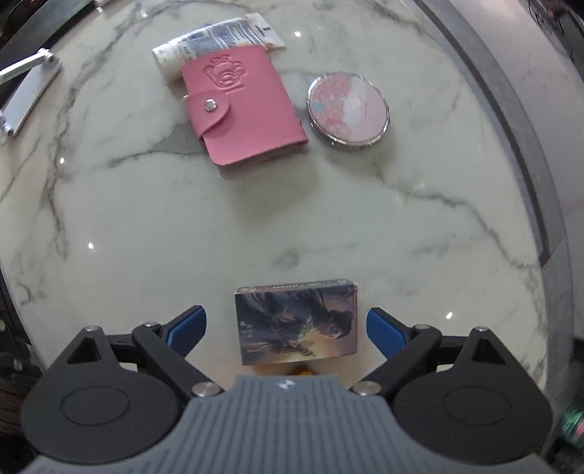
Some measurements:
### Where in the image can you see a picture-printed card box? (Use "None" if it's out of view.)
(296,323)

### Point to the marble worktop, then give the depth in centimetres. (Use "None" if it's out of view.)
(329,226), 20.1 centimeters

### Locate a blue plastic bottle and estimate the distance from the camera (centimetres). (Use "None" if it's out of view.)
None

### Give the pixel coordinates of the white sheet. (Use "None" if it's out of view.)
None

